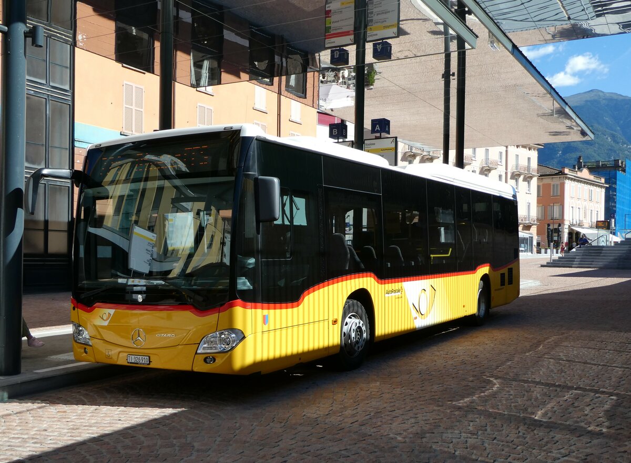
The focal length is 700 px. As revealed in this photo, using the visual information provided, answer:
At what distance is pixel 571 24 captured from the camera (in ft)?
60.9

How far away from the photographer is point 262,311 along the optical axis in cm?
680

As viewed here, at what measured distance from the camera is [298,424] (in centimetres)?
588

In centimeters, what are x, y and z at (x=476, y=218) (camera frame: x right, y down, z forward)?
(306, -24, 1328)

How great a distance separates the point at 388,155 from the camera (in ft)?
55.9

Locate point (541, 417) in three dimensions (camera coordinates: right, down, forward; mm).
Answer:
(1990, 1636, 6133)

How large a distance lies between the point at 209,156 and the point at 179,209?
0.60 meters

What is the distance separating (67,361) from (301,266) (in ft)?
10.6

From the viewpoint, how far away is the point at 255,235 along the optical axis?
22.2ft

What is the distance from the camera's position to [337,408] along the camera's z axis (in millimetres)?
6512

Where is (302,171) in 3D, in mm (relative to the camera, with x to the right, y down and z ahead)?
(-148, -660, 7688)

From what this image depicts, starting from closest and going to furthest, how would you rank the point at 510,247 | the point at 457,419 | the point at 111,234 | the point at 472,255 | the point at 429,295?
the point at 457,419 < the point at 111,234 < the point at 429,295 < the point at 472,255 < the point at 510,247

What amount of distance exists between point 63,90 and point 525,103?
14.4m

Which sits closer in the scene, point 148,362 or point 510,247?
point 148,362

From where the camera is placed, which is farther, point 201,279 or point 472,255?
point 472,255

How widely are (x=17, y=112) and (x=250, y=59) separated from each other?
933cm

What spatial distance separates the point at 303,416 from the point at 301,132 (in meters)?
24.3

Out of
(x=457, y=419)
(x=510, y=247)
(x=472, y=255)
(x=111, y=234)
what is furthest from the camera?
(x=510, y=247)

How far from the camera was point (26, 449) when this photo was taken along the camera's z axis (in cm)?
520

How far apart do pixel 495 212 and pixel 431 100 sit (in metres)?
9.57

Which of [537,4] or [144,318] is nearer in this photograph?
[144,318]

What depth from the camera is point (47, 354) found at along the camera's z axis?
8930 millimetres

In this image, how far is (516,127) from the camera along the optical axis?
2709 centimetres
